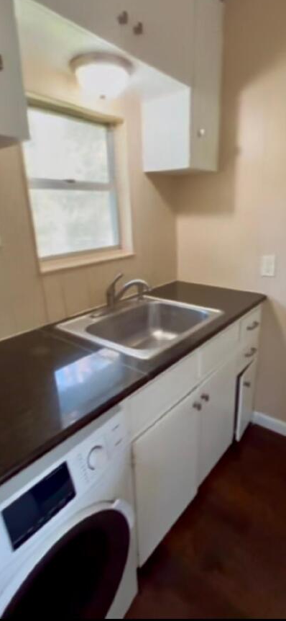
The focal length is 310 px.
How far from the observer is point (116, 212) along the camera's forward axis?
5.44 ft

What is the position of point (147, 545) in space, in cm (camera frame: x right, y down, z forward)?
(2, 85, 115)

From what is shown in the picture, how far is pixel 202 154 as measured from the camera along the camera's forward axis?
4.95 feet

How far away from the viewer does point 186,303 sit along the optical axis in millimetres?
1561

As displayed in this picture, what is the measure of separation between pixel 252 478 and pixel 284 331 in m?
0.79

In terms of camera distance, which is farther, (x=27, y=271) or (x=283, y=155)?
(x=283, y=155)

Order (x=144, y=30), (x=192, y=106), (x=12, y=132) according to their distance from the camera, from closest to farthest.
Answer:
(x=12, y=132) < (x=144, y=30) < (x=192, y=106)

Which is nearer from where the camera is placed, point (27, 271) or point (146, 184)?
point (27, 271)

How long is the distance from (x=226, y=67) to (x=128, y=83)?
640 millimetres

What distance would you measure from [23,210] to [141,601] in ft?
4.84

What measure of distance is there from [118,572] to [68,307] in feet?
3.09

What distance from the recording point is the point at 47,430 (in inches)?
27.9

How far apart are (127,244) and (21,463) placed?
1.26m

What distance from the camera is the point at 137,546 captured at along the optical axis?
43.1 inches

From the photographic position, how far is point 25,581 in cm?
62

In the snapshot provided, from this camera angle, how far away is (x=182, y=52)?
1.21 metres

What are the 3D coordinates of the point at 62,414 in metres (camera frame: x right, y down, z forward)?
(-0.19, 0.25, 0.76)

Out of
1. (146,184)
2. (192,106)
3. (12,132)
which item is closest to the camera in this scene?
(12,132)

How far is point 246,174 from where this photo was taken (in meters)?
1.62

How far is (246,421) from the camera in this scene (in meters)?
1.88

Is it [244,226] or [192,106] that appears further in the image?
[244,226]

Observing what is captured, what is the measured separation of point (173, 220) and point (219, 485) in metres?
1.51

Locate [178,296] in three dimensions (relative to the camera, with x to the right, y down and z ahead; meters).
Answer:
(0.20, -0.08, 1.71)
